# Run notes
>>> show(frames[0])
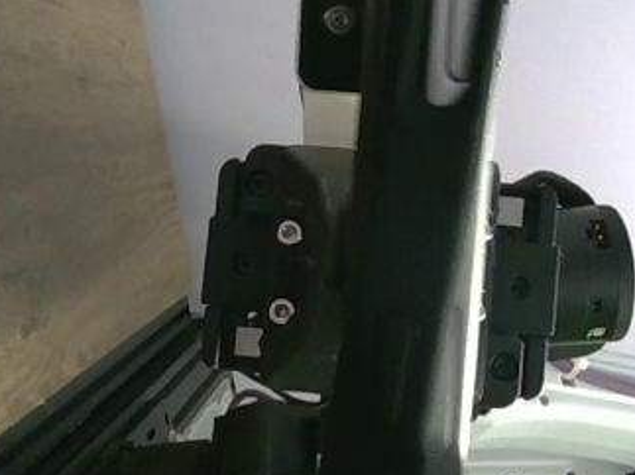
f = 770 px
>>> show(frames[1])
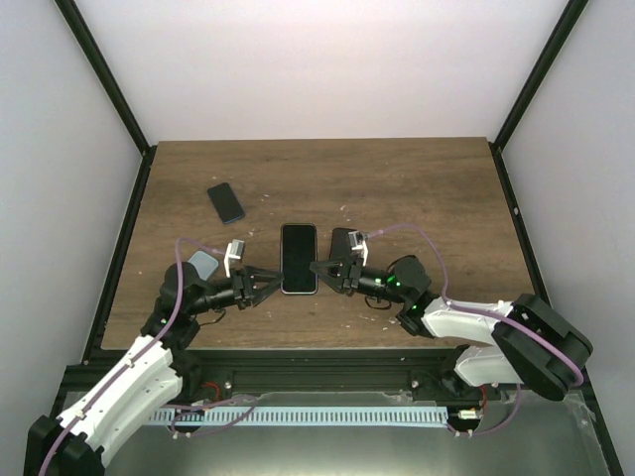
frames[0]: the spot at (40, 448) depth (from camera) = 0.45 meters
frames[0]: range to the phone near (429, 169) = 0.08 meters
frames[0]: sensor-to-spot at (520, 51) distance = 0.74 meters
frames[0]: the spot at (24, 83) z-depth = 0.49 meters
